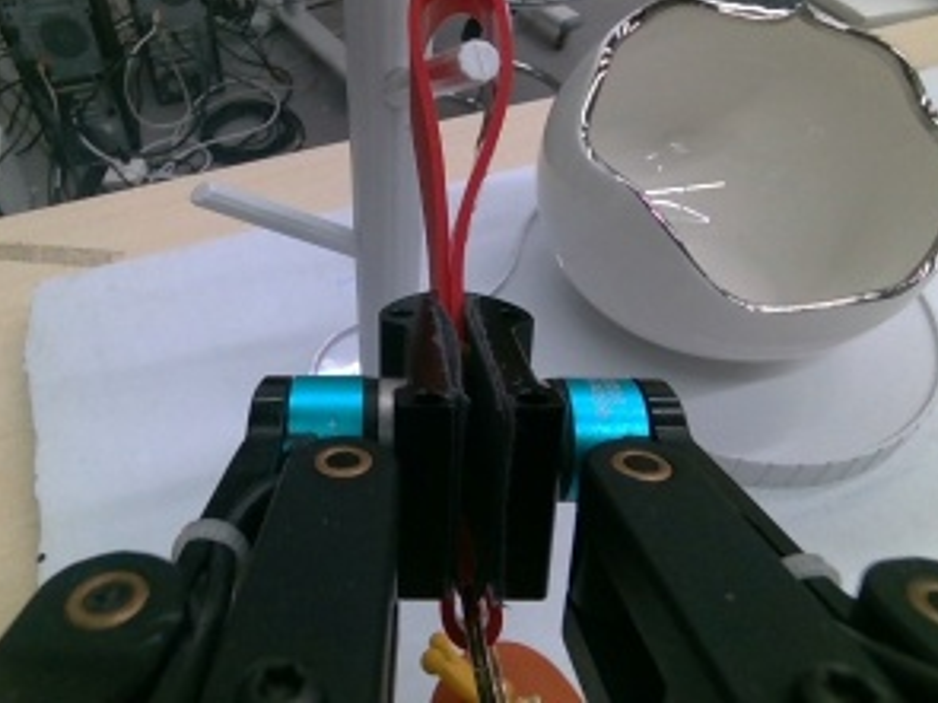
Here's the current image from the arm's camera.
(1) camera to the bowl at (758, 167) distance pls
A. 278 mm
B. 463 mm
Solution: A
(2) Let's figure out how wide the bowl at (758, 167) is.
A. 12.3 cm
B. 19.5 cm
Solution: A
